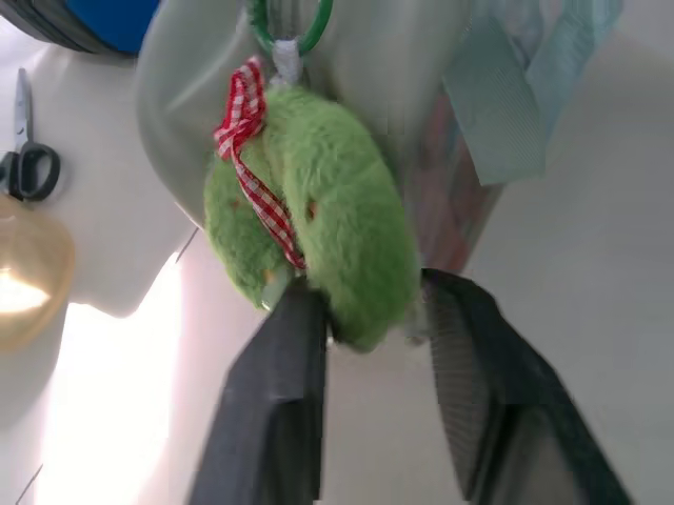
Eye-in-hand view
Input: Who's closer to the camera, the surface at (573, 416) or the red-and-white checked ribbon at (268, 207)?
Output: The surface at (573, 416).
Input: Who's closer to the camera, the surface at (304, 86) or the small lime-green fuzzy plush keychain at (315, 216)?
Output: The small lime-green fuzzy plush keychain at (315, 216).
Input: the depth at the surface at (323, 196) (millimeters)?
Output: 76 mm.
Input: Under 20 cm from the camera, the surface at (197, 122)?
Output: Yes.
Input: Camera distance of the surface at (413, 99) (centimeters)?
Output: 9.0 cm.
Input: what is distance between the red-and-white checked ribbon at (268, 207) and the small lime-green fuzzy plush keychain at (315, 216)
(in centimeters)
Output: 2.4 cm.
